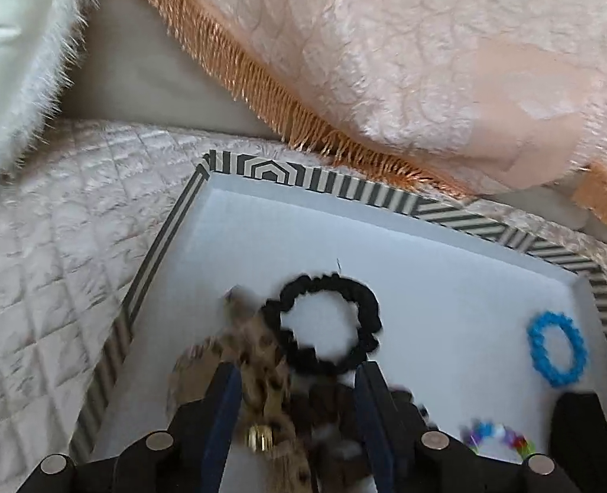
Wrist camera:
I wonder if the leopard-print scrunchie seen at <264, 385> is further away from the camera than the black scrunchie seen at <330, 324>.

No.

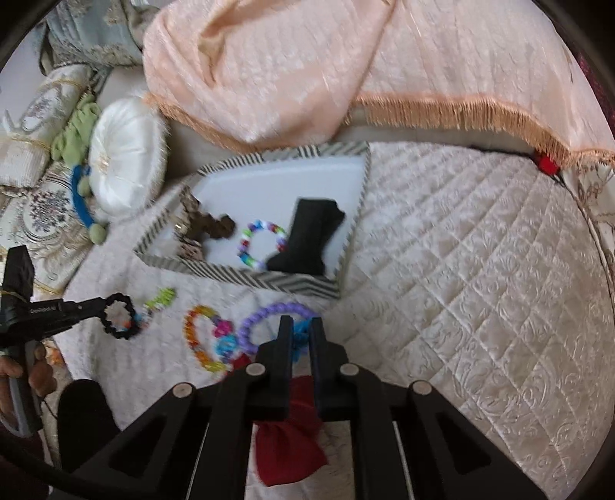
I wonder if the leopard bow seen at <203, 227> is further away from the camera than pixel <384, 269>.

Yes.

